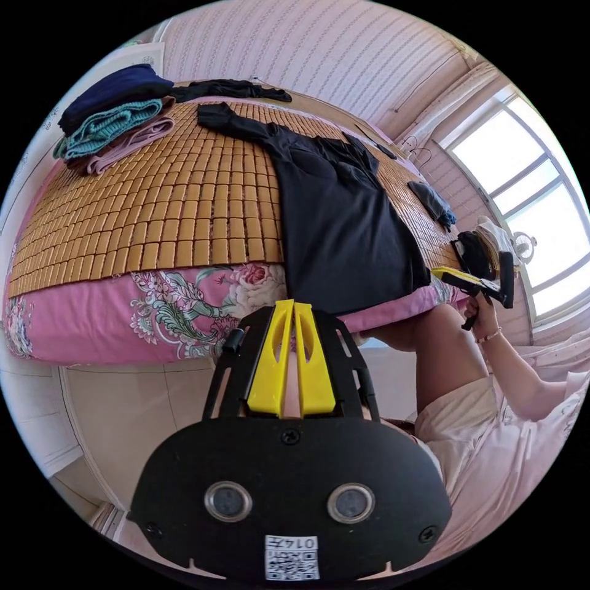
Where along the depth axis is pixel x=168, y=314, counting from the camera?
Depth: 17.3 cm.
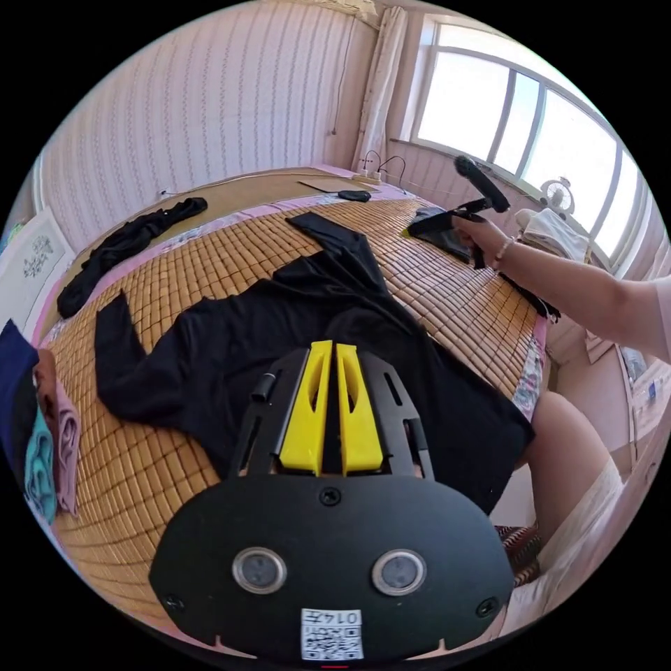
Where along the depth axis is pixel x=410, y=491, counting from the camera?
Depth: 4.5 cm.
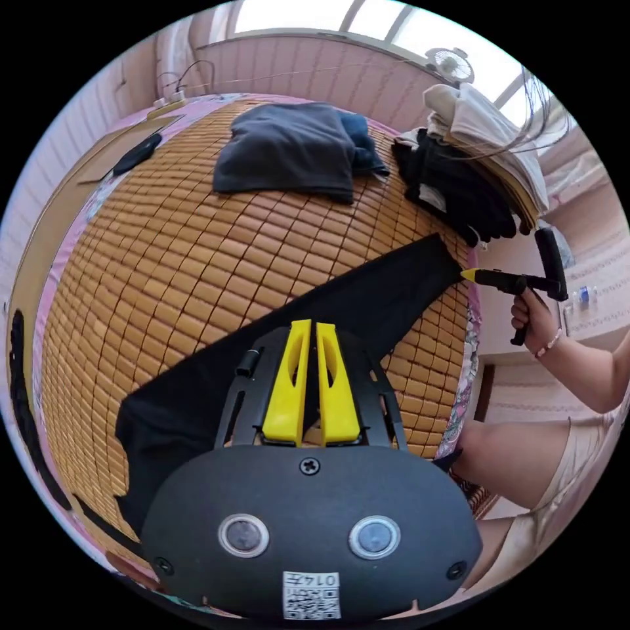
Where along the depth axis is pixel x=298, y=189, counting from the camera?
Depth: 29.5 cm.
